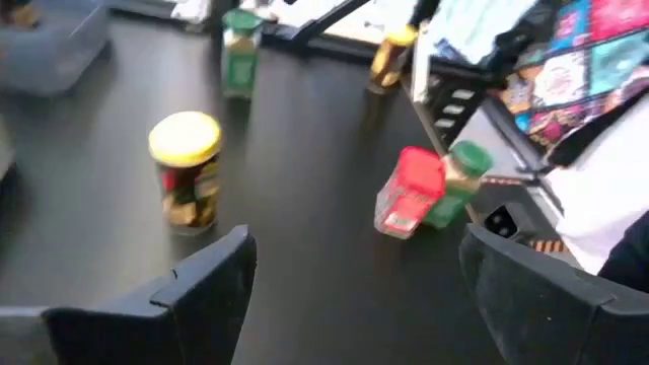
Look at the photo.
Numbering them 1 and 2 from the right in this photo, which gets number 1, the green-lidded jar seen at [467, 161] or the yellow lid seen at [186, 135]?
the green-lidded jar
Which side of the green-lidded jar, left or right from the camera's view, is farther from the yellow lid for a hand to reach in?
right
